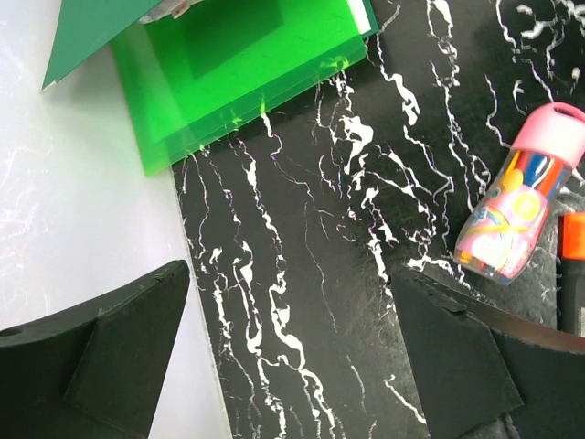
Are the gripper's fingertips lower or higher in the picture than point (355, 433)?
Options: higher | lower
higher
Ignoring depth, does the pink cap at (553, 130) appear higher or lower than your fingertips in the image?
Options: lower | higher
higher
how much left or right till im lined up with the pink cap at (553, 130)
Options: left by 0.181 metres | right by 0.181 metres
right by 0.181 metres
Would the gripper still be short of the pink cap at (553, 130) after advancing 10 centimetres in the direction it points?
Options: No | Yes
Yes
